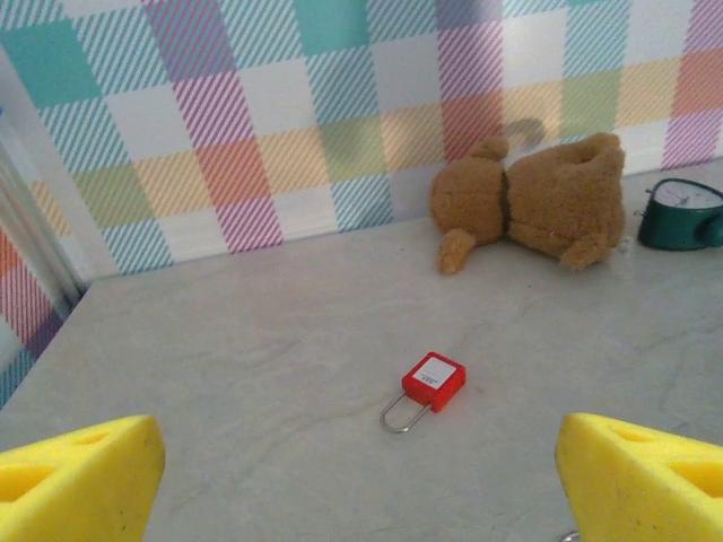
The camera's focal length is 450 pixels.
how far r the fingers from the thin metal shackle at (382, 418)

29.7 cm.

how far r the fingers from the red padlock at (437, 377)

30.7 cm.

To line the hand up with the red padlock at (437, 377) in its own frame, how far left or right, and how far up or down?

Right 7.2 cm, down 17.9 cm.

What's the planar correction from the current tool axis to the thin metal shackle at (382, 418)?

Right 2.3 cm, down 20.4 cm.

